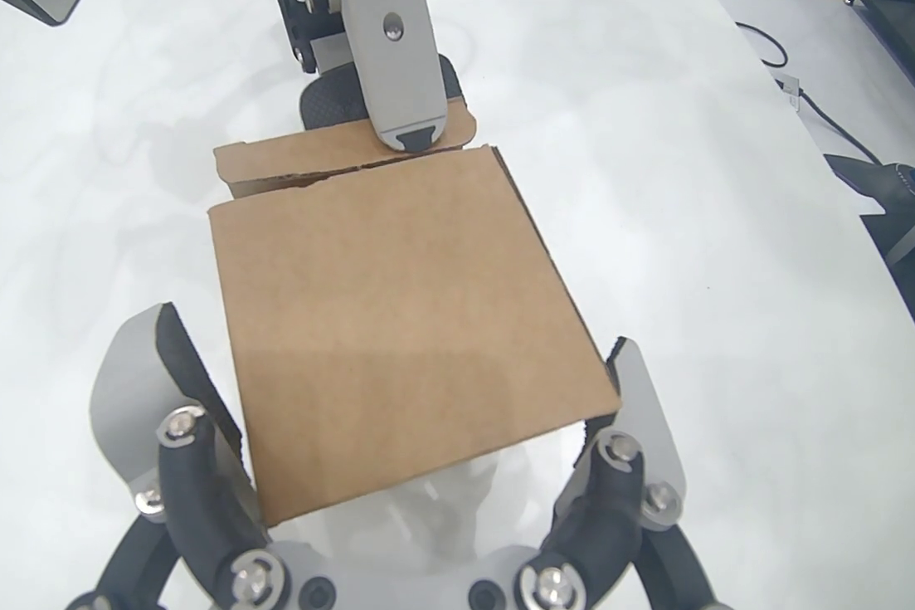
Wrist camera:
**Is the carton's width under 40 mm?**
no

